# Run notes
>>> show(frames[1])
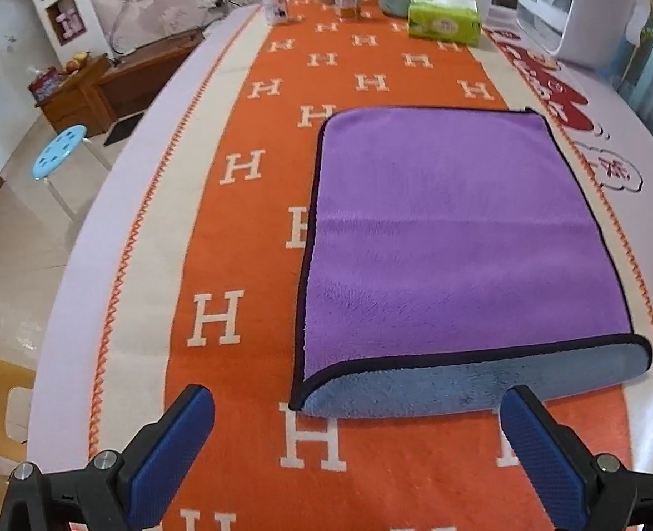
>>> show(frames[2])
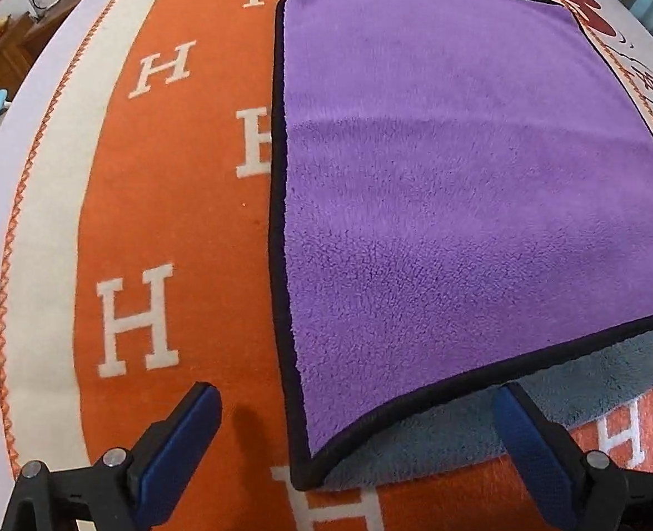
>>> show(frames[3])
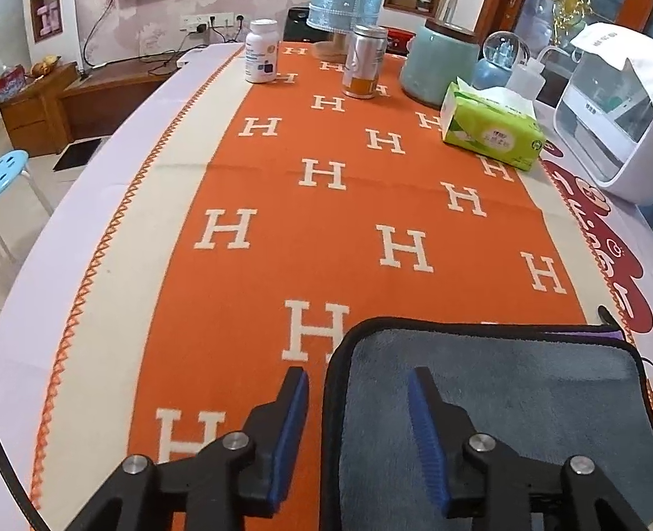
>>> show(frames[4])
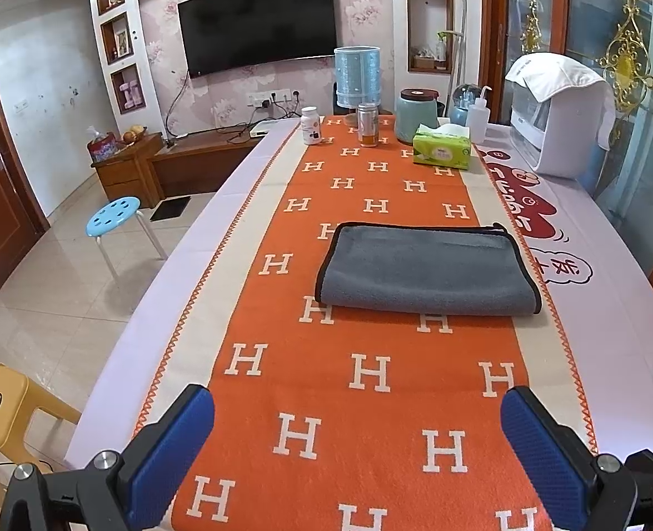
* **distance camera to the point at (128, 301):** 1.628 m
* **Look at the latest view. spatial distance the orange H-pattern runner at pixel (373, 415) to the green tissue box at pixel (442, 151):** 0.606 m
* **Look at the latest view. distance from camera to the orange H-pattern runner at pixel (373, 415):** 0.327 m
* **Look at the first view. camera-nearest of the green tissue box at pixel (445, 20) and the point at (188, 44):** the green tissue box at pixel (445, 20)
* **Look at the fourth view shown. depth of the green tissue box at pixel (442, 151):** 0.714 m
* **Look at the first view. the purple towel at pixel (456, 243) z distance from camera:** 0.272 m
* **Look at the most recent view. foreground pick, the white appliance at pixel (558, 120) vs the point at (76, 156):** the white appliance at pixel (558, 120)
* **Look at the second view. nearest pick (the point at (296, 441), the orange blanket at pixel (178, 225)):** the point at (296, 441)
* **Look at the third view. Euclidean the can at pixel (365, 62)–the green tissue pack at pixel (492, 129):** 0.201 m
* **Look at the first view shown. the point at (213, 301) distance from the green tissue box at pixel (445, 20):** 0.595 m
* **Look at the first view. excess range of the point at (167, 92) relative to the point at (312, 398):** 0.295 m
